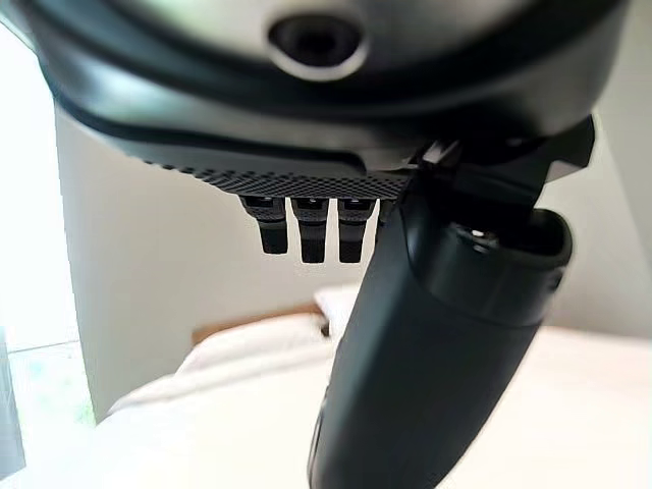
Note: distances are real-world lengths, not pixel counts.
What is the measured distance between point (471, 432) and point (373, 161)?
7.8cm

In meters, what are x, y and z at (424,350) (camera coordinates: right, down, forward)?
(0.019, 0.021, 0.069)

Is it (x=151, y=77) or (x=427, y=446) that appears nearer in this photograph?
(x=151, y=77)

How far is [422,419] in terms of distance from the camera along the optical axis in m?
0.084

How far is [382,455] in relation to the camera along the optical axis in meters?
0.092

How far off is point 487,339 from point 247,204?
0.115m

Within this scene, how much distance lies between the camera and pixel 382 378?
0.078 meters

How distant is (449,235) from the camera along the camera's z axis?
0.191 feet

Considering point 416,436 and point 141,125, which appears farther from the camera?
point 416,436

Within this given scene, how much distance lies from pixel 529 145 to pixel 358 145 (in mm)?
32

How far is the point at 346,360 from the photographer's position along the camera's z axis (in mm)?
83

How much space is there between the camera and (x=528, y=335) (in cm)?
6.9

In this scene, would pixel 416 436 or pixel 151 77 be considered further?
pixel 416 436

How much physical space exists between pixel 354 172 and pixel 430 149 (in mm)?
18

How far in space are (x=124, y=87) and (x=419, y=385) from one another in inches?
3.43

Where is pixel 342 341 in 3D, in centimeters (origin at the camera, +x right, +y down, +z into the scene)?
(0.1, 2.4, 8.6)

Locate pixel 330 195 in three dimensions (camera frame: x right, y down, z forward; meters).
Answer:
(-0.003, -0.020, 0.100)

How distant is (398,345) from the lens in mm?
70

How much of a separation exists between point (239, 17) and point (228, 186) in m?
0.048

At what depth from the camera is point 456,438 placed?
8.6 cm

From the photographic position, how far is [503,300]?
0.195 feet
